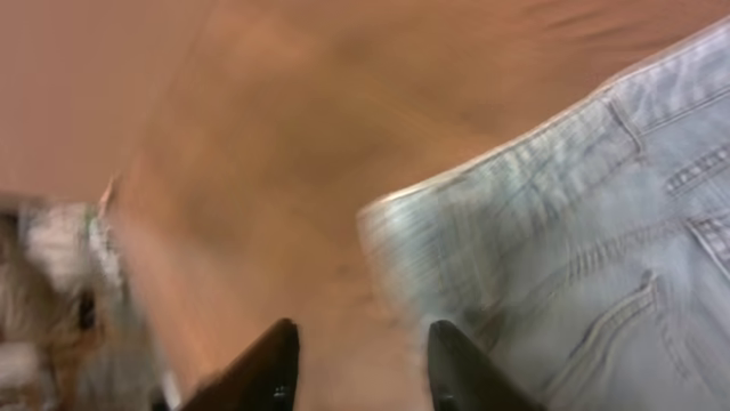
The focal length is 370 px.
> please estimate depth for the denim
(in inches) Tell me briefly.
Close to 9.3 inches.
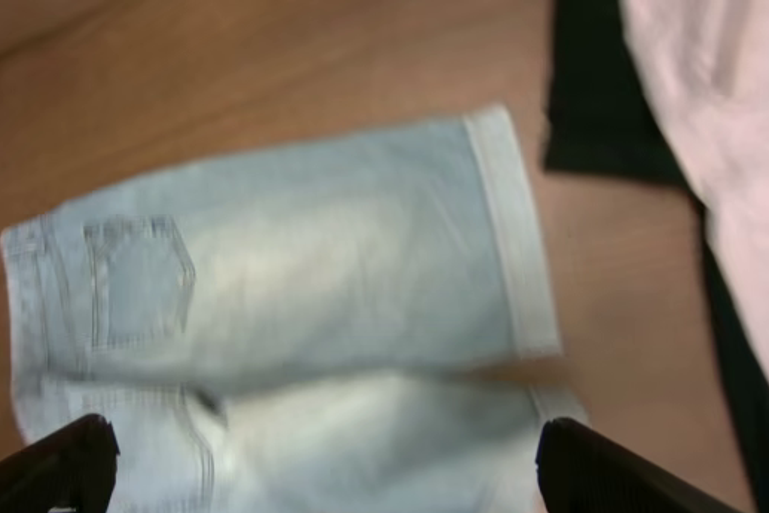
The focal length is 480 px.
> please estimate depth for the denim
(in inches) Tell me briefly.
Close to 18.2 inches.
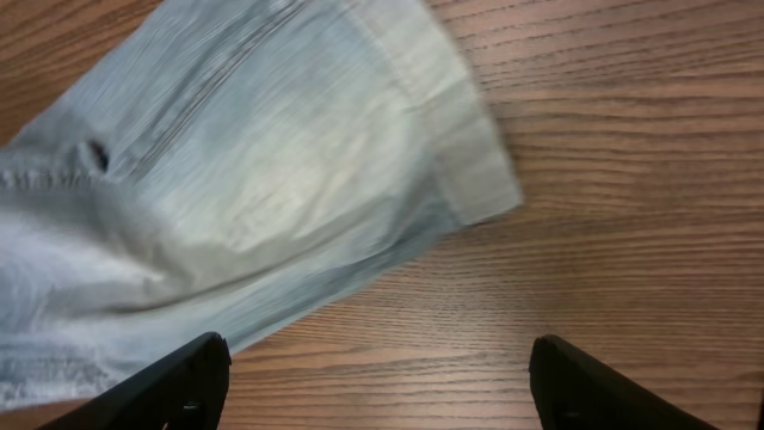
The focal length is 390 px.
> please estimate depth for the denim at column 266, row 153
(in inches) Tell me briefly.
Close to 10.2 inches.
